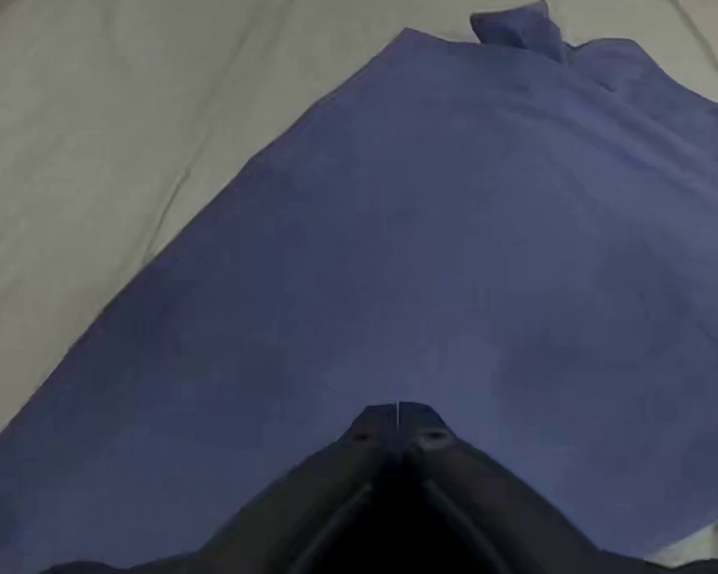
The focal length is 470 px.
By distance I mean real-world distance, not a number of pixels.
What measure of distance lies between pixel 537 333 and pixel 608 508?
0.090 m

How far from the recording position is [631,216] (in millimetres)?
254

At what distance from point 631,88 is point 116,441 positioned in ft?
1.435

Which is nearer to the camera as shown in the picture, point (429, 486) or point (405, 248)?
point (429, 486)

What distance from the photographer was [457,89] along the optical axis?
0.991 feet

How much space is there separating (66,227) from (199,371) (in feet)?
0.423

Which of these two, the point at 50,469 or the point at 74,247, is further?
the point at 74,247

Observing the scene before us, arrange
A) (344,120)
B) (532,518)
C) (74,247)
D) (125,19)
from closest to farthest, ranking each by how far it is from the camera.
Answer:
(532,518) → (74,247) → (344,120) → (125,19)

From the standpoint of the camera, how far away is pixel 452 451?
88 mm

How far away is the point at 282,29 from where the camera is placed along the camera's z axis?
1.179ft

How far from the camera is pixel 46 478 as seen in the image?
0.562 ft

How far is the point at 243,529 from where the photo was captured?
70 millimetres

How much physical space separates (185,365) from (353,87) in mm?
219

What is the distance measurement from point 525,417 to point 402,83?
23.4 cm

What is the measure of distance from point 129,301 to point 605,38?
49.1cm

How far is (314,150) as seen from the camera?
0.889ft

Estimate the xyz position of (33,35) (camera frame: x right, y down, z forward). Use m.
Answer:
(-0.340, -0.238, 0.357)

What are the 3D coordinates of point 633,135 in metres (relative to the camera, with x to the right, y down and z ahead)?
(0.202, -0.107, 0.292)

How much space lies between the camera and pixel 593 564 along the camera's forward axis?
0.183 ft

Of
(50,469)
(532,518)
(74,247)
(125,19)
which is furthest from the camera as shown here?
(125,19)

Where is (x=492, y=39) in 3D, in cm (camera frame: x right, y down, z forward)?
(10.9, -20.3, 33.8)

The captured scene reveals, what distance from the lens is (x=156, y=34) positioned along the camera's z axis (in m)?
0.352

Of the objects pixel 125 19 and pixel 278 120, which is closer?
pixel 278 120
